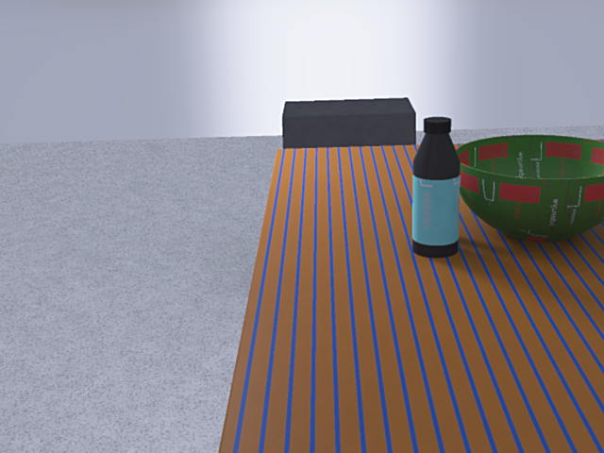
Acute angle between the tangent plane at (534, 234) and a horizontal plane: 38°
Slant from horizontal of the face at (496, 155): 81°
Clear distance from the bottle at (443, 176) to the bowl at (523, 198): 14 mm
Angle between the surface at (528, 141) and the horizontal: 89°
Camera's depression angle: 19°
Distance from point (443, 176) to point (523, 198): 88 mm
